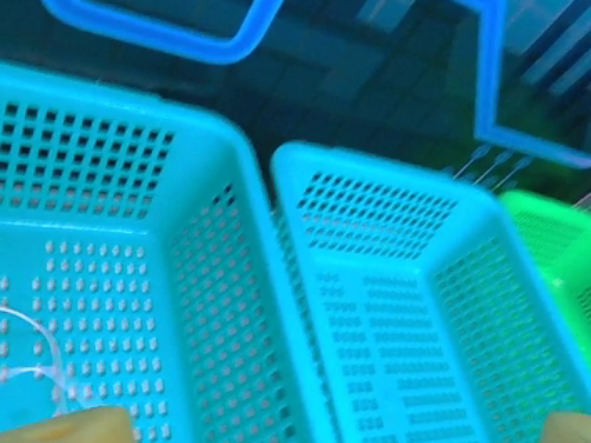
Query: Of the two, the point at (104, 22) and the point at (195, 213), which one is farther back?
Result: As for the point at (104, 22) and the point at (195, 213), the farther away is the point at (195, 213).
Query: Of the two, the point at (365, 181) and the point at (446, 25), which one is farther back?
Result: As for the point at (365, 181) and the point at (446, 25), the farther away is the point at (365, 181).
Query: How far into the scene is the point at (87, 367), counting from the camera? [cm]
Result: Seen from the camera, the point at (87, 367) lies at a depth of 34 centimeters.
